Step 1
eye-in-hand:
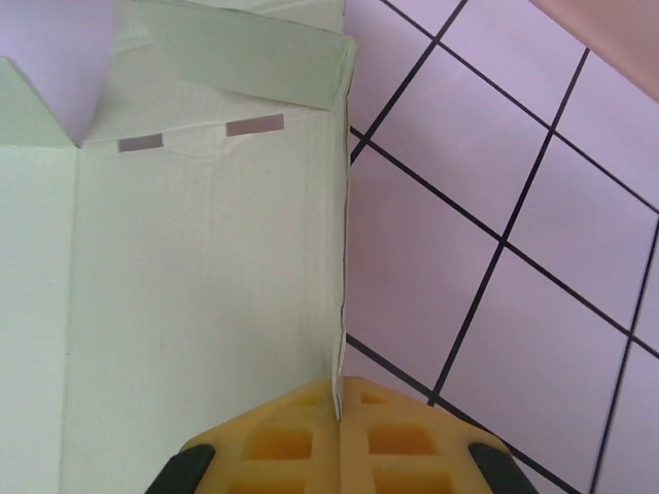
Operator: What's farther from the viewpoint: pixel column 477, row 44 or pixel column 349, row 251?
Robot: pixel column 477, row 44
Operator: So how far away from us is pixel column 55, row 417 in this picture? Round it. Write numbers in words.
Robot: six inches
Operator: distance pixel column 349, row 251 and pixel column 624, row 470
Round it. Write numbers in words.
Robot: seven inches
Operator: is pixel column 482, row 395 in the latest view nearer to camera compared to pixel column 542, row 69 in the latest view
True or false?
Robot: true
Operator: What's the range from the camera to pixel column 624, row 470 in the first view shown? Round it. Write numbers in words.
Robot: nine inches
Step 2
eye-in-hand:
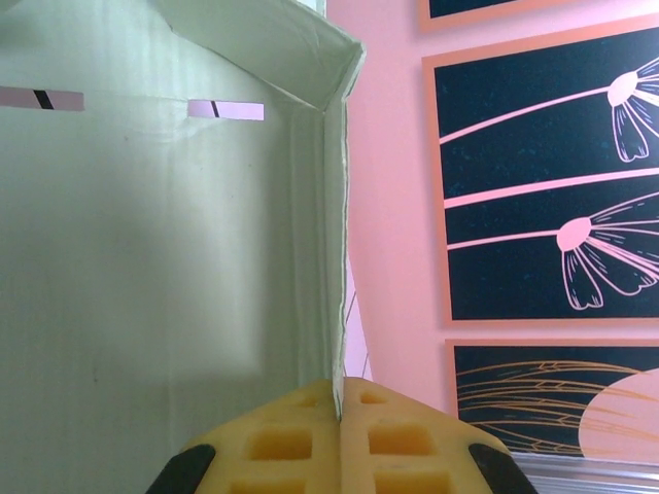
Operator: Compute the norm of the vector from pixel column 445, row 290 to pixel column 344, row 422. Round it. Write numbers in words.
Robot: eighteen inches
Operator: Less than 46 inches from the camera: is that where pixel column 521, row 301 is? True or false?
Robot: true
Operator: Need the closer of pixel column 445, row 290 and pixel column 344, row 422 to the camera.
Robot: pixel column 344, row 422
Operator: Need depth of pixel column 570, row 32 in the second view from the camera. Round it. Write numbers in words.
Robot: fourteen inches
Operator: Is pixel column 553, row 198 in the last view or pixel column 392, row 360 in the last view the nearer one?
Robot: pixel column 553, row 198 in the last view
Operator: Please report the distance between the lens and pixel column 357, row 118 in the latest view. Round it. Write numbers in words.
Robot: seventeen inches
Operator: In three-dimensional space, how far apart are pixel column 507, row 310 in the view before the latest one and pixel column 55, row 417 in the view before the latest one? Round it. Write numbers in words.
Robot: eight inches
